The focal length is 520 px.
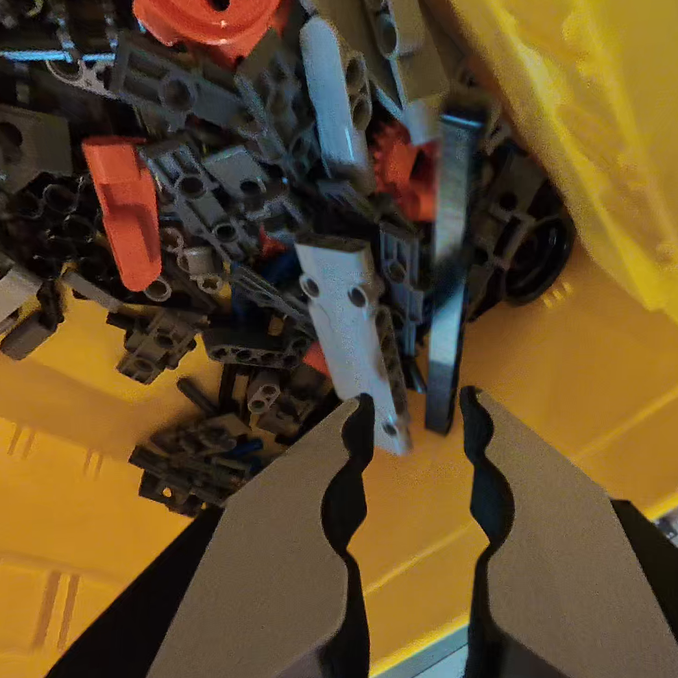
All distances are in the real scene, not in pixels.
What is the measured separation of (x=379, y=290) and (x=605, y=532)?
8.8 centimetres

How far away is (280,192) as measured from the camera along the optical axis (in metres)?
0.141

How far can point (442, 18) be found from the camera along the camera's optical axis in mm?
133

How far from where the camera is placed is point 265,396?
0.198m

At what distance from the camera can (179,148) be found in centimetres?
13.2

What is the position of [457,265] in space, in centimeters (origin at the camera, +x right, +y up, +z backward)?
(3.2, 1.7, -13.6)

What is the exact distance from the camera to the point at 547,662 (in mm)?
56

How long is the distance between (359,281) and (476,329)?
6.3cm

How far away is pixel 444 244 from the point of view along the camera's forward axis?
13.5cm

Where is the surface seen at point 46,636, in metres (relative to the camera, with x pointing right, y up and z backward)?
(-0.089, -0.093, -0.164)

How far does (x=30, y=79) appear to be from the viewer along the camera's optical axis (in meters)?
0.142

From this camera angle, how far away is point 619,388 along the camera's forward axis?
0.444ft

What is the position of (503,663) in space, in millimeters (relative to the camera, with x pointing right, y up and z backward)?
(22, -43, -60)

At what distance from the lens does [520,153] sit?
147 mm
